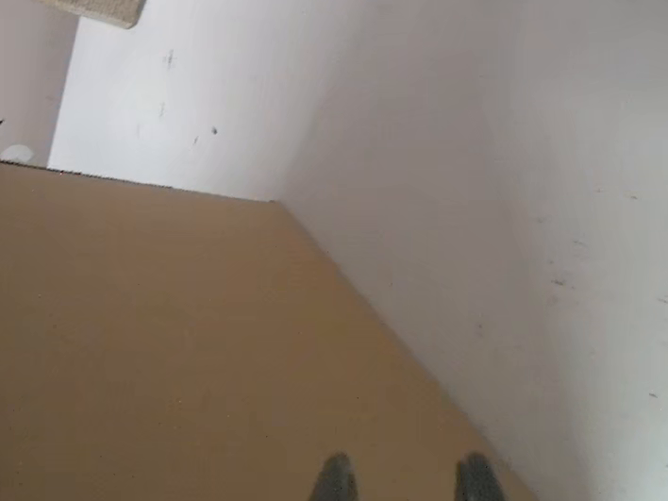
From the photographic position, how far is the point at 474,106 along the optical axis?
0.26 meters

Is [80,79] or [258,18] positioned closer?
[258,18]

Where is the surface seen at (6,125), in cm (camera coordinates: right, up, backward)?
(-34.6, 13.2, -71.2)

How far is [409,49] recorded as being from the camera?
29.1 cm

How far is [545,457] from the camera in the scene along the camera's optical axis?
9.05 inches

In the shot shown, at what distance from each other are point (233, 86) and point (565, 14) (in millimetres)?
243

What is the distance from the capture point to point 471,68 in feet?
0.86

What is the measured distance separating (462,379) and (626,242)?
85 mm

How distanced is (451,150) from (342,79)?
0.289 ft

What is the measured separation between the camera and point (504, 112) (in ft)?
0.81

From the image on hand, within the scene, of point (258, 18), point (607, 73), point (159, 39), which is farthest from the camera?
point (159, 39)

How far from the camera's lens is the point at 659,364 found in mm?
199

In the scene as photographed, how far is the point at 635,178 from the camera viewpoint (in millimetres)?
205

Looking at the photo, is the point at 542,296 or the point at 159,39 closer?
the point at 542,296

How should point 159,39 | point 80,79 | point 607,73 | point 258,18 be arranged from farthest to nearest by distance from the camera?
point 80,79
point 159,39
point 258,18
point 607,73

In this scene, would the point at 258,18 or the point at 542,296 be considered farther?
the point at 258,18

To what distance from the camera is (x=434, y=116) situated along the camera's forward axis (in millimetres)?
277

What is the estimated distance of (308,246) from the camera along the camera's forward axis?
327 millimetres

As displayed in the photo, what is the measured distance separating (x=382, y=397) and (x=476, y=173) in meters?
0.09

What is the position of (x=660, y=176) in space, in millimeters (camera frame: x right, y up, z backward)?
(108, 23, -198)

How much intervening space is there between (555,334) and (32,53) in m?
0.67

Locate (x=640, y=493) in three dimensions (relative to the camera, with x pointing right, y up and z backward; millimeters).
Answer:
(96, -69, -205)

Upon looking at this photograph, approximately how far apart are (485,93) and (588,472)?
135mm
